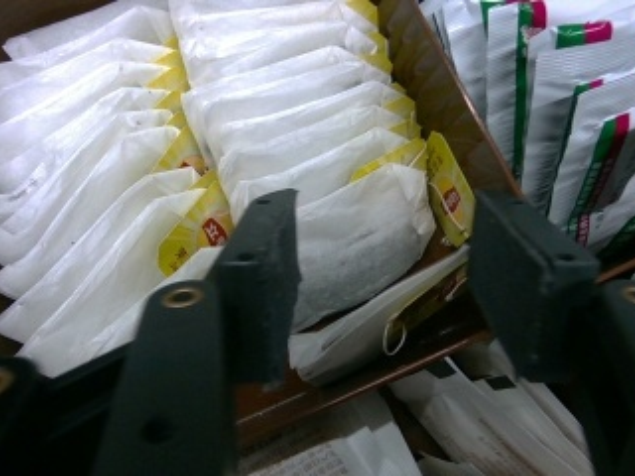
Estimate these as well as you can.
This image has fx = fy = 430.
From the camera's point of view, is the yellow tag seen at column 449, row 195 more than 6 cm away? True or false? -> True
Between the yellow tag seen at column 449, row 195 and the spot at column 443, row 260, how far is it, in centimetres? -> I'd say 2.6 cm.
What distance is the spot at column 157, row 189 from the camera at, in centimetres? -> About 11.7 cm from the camera.
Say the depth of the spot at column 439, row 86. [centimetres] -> Roughly 11.7 cm.
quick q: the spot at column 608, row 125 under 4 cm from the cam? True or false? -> False
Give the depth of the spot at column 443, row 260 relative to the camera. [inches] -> Maybe 4.2 in.
